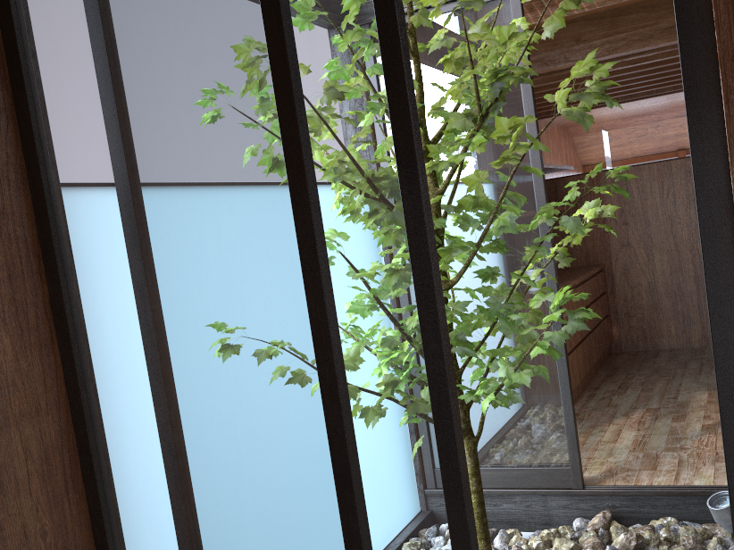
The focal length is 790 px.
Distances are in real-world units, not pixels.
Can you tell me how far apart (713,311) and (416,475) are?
2.26 feet

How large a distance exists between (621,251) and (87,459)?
5.44 m

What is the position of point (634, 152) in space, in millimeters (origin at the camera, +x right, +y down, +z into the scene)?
(2209, -1014, 6518)

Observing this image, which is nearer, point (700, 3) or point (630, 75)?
point (700, 3)

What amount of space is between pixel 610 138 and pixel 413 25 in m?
4.44

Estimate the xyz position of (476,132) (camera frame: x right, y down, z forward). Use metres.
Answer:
(0.34, -0.44, 2.46)

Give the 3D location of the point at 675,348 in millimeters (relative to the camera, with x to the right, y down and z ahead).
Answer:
(2554, 610, 6471)

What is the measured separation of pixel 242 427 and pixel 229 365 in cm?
14

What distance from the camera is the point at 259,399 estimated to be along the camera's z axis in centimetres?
176

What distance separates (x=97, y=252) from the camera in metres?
1.92

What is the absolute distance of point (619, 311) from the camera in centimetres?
664

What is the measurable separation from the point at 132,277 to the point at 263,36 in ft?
2.10

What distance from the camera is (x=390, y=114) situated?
5.21 feet

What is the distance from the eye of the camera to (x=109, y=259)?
1.90m

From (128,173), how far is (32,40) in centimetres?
41

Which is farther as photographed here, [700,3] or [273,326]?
[273,326]

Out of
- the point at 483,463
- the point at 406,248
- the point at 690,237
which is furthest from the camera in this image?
the point at 690,237

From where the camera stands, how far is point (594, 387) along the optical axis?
5.55m

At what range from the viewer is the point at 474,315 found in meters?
2.61

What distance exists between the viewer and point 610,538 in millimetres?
3380

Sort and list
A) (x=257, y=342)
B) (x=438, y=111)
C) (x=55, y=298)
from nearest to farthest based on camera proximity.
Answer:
(x=257, y=342) → (x=55, y=298) → (x=438, y=111)

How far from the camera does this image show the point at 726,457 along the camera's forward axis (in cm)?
137

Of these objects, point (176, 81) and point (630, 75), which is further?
point (630, 75)
